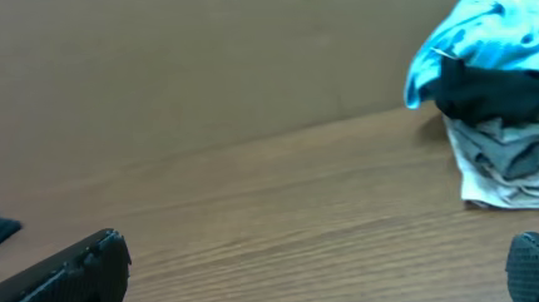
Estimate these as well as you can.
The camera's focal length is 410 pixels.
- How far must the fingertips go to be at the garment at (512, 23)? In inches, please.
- The garment at (512, 23) lies roughly 13.5 inches from the fingertips.
